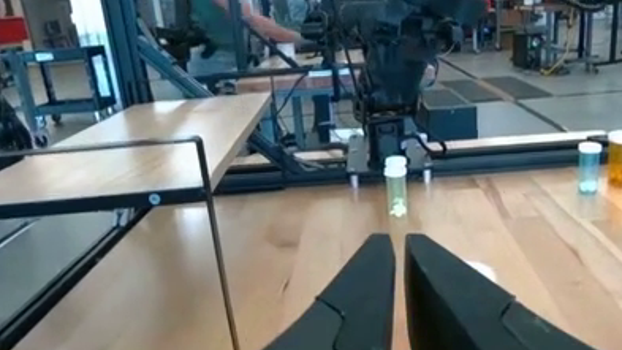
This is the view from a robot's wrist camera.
Query: Estimate the camera's range to point [135, 16]. I need it in feet. Answer in a sentence.
Result: It's roughly 2.4 ft from the lens.
Query: Quick check: how far is point [481, 277] from point [135, 16] in feet? Answer in a sentence.
Result: I get 2.4 ft.
Query: Tell me the distance from the camera to point [621, 94]. I need it in feet. Tell me briefly.
Result: Depth: 16.0 ft.
